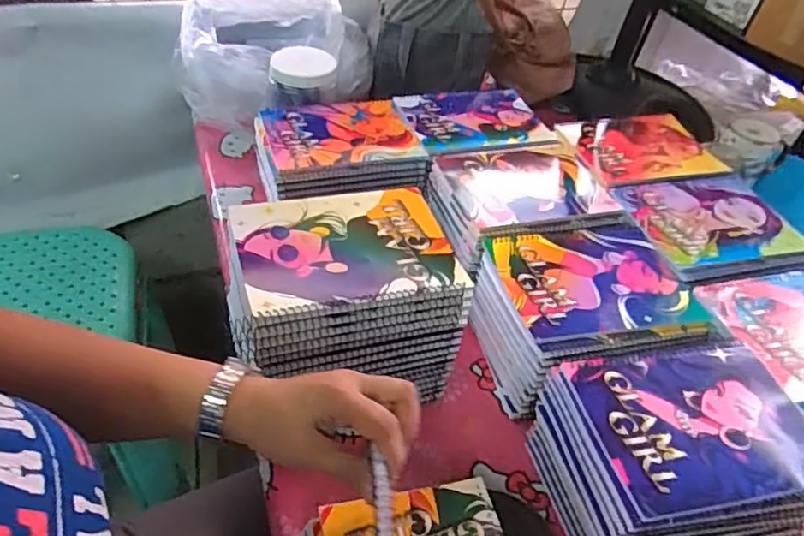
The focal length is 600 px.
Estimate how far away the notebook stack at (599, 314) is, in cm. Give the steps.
Edge pixels: (501, 404), (712, 314)
Real span ≈ 26.1 cm
Apparent span = √((712 - 501)² + (404 - 314)²) = 229 px
Depth = focal length × real span / apparent span = 600 × 26.1 / 229 = 68.4 cm
